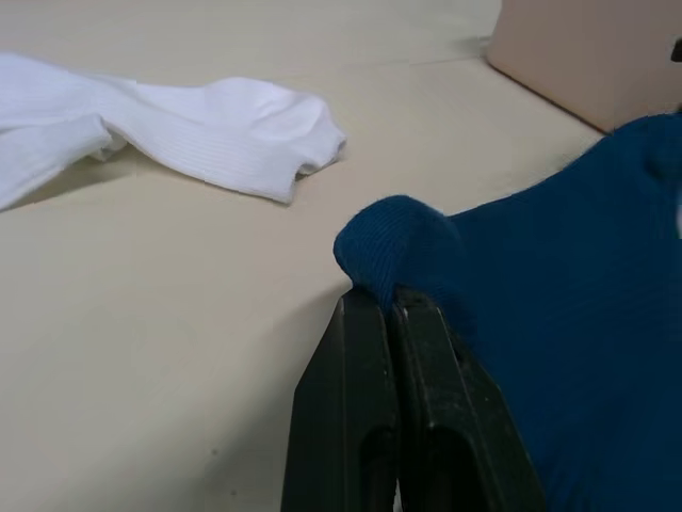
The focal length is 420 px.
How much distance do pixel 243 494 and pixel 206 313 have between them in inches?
2.26

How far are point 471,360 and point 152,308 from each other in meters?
0.108

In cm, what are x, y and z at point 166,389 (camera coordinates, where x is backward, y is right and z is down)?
(-12.0, -4.9, 3.8)

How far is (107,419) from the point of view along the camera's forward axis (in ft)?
0.364

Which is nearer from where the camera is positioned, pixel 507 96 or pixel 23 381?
pixel 23 381

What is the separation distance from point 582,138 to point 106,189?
324 mm

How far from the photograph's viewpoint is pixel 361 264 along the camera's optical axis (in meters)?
0.086

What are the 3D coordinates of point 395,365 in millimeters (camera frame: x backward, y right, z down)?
(-70, 10, 18)

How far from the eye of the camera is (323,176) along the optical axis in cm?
20.9

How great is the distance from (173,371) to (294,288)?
1.99 inches

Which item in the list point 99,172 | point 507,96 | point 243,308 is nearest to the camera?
point 243,308

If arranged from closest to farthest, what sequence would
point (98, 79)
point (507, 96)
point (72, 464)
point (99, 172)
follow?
point (72, 464), point (99, 172), point (98, 79), point (507, 96)

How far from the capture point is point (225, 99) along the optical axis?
8.95 inches

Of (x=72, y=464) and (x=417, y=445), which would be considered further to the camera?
(x=72, y=464)

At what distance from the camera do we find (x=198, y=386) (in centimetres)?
12.2

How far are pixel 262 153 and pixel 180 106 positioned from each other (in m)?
0.055

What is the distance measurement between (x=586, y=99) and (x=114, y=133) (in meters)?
0.344

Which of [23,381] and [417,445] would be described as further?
[23,381]

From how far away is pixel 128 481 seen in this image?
0.336ft

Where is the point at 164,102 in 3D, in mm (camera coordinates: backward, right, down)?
(-214, -88, -77)

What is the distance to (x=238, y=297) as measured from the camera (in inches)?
5.83

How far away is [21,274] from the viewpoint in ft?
0.448

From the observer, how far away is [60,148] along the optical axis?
15.9cm
